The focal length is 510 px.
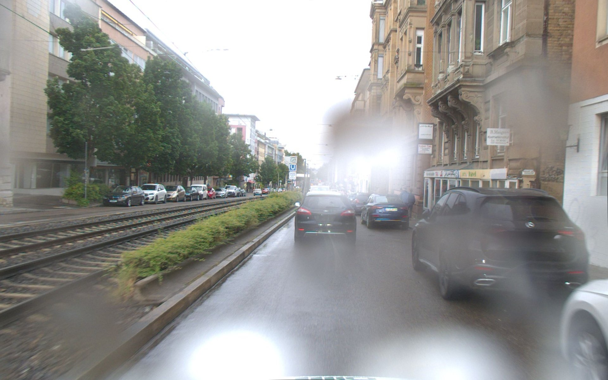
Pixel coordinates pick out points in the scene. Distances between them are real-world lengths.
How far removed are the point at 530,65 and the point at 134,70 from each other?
1438 inches

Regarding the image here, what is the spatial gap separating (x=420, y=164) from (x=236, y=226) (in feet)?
61.7

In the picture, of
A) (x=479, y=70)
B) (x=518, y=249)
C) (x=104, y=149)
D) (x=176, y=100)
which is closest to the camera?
(x=518, y=249)

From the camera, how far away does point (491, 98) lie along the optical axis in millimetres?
18104

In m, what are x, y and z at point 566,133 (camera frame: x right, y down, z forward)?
(5.90, -1.17, 11.73)

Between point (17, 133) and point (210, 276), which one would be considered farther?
point (17, 133)

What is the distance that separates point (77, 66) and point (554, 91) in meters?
32.1

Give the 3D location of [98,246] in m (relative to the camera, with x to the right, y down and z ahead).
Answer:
(-4.98, 1.34, 12.10)

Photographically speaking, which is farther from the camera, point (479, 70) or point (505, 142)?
point (479, 70)

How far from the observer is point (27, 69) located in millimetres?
34824

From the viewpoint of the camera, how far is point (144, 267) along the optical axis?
7.01 metres

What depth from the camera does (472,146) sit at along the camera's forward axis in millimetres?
20269

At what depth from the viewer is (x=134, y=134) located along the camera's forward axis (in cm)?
4232

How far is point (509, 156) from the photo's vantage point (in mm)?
16159

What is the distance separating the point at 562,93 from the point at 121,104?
30871 mm

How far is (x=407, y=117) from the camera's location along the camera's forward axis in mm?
33822

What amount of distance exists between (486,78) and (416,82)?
41.2 ft

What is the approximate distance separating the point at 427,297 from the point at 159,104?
41156 millimetres

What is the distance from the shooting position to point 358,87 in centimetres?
7371

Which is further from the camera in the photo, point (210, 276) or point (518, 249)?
point (210, 276)

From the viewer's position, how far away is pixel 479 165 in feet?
63.7

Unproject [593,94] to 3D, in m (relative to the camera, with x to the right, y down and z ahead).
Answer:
(6.33, -1.96, 11.39)

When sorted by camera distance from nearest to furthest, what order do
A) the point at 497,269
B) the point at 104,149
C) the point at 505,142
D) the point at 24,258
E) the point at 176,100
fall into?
the point at 497,269, the point at 24,258, the point at 505,142, the point at 104,149, the point at 176,100
